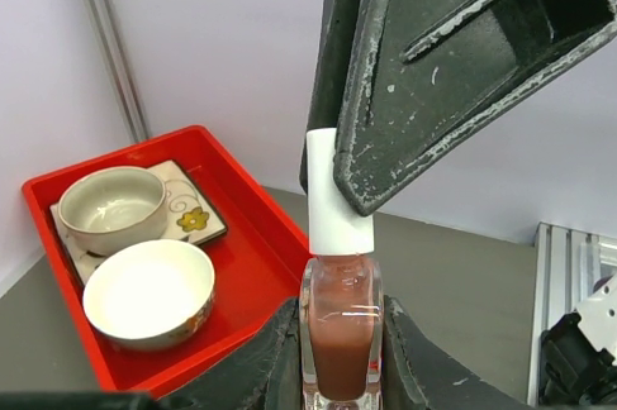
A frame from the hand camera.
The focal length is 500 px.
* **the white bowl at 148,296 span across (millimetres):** 155
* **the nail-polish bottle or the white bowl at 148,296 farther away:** white bowl
